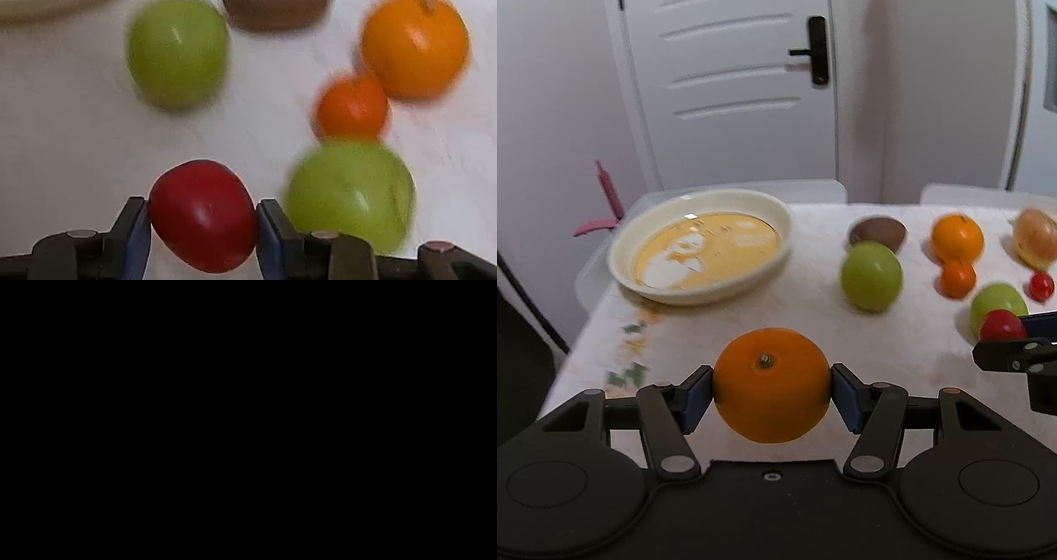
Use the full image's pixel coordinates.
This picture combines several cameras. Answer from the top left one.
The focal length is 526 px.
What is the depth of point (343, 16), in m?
0.320
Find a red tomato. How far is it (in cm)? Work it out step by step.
Pixel: (204, 215)
Endpoints: (176, 166), (233, 269)
Span in the image = sqrt((233 - 176)**2 + (269 - 166)**2) = 118 px
True span ~ 3.2 cm
Distance from the camera = focal length * true span / span in the image = 526 * 3.2 / 118 = 14.3 cm
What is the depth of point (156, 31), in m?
0.246
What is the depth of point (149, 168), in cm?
24.7
